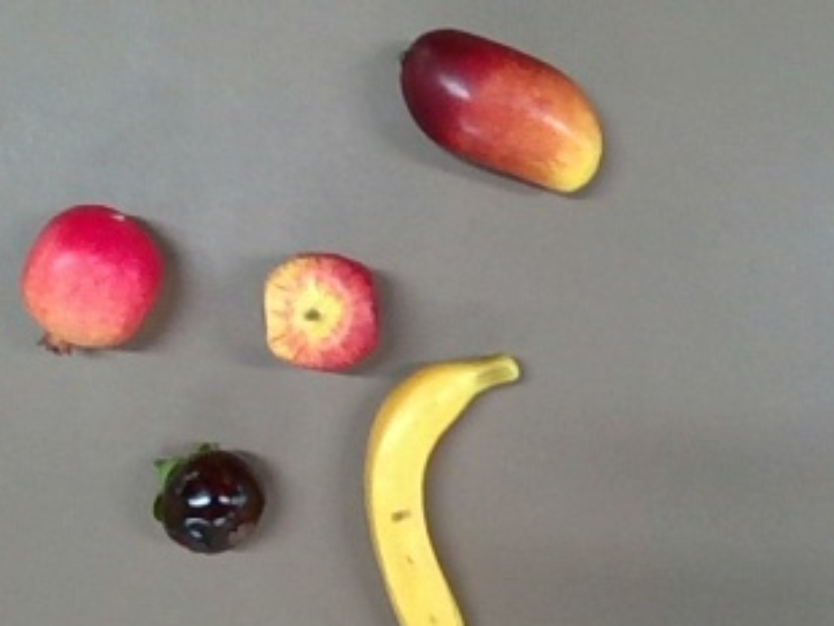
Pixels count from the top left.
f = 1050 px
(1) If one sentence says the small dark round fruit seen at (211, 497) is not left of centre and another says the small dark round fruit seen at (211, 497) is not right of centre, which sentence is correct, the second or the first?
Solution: the second
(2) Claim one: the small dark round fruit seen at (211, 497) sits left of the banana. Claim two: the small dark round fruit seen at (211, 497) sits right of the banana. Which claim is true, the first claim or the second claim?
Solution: the first claim
